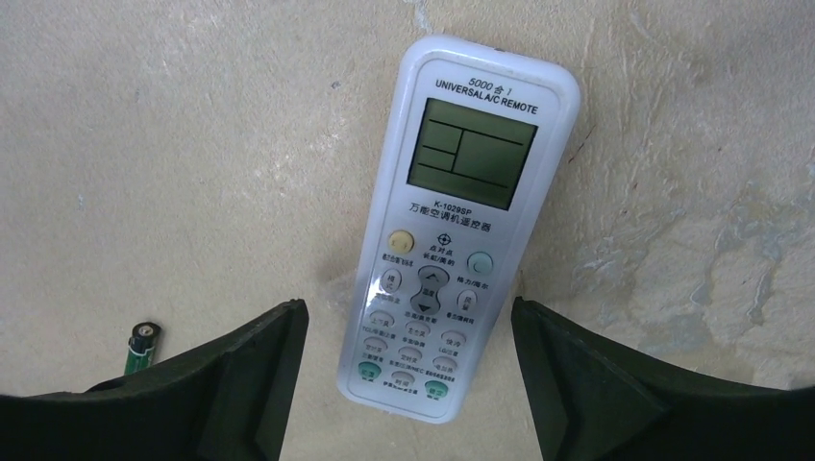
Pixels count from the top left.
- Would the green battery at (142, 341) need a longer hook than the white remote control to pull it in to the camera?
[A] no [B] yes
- B
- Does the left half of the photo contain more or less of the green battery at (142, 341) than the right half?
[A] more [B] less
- A
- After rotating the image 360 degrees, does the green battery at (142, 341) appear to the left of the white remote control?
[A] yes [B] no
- A
